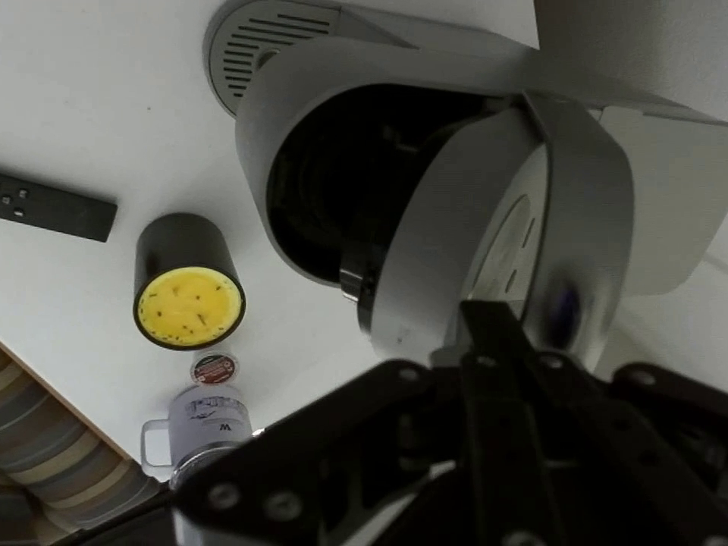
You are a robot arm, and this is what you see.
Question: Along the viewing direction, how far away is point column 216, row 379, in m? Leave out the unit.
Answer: 0.599

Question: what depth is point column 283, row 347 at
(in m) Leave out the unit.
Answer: 0.666

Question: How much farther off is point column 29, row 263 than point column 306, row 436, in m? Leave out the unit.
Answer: 0.419

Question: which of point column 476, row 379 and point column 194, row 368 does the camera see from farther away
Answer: point column 194, row 368

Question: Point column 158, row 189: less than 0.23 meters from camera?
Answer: no

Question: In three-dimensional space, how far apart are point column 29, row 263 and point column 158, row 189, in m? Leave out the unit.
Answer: 0.132

